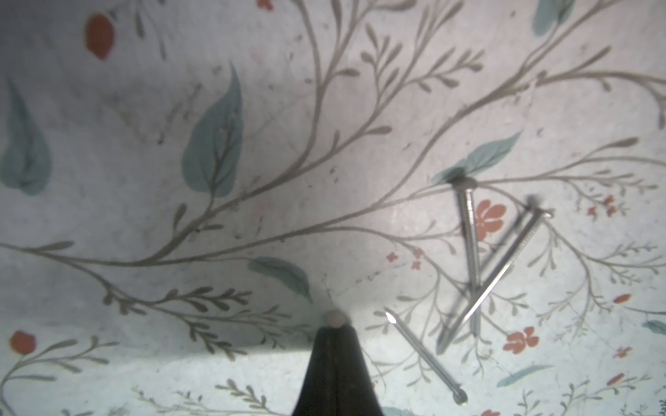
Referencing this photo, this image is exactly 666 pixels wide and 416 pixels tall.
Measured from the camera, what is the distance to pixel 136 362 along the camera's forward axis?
0.293 feet

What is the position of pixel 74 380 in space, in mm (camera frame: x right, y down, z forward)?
(-99, 62, 89)

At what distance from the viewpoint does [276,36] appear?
0.178 ft

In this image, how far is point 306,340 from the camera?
0.095m

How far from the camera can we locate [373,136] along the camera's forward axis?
0.066 meters

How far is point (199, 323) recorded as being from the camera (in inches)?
3.36

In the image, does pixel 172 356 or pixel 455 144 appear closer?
pixel 455 144

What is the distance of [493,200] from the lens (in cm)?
7.9

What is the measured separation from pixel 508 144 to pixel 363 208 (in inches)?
1.88

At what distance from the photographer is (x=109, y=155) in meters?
0.060

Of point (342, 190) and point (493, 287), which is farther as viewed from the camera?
point (493, 287)

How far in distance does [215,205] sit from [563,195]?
0.115m

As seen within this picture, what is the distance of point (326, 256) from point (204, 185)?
0.043 metres

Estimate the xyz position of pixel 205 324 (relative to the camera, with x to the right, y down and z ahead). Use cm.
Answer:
(-4.7, 4.0, 8.6)

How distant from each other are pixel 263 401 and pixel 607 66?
168 millimetres

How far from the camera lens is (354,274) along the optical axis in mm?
84

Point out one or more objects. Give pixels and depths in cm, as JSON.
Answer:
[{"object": "nail", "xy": [333, 318], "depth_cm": 9.2}]
